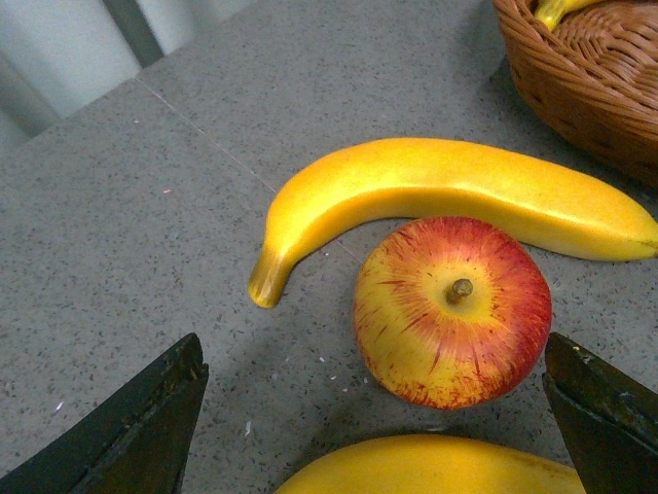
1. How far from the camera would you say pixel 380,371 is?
14.5 centimeters
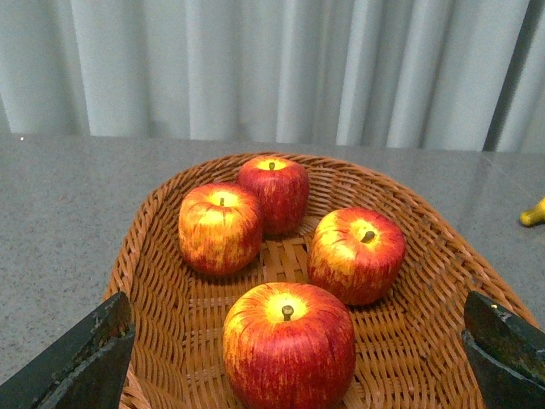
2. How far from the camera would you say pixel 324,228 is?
29.3 centimeters
